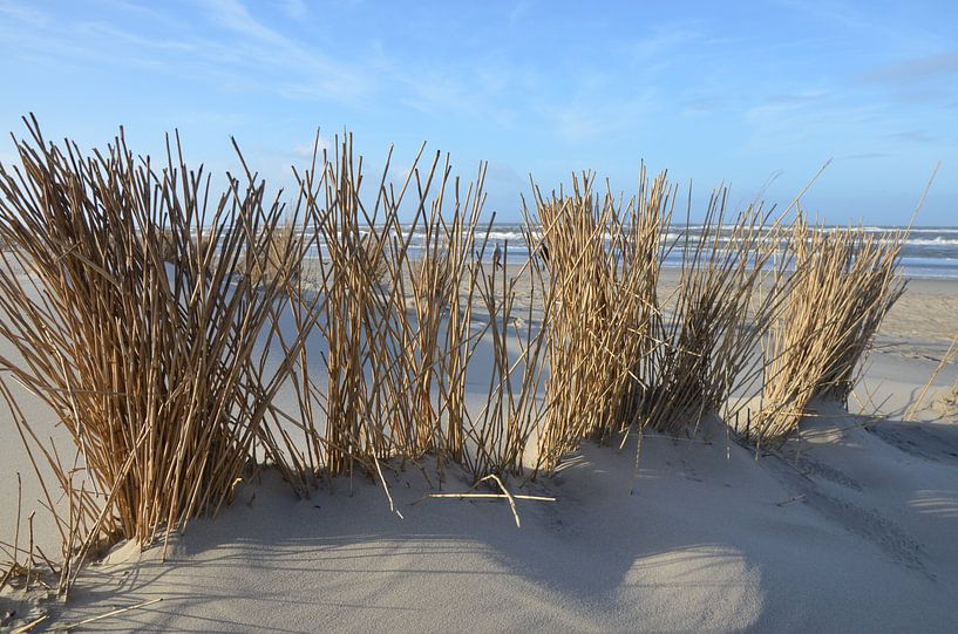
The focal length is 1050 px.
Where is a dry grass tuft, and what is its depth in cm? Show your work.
Position in the image: (597, 307)
Opposite edges: (550, 469), (609, 192)
Size in pixels = √((609 − 550)² + (469 − 192)²) = 283 px
Real size ≈ 105.0 cm
Depth = focal length × real size / size in pixels = 1050 × 105.0 / 283 = 389.6 cm
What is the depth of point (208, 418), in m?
3.083
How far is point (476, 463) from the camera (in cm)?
367.9
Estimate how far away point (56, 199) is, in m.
2.918
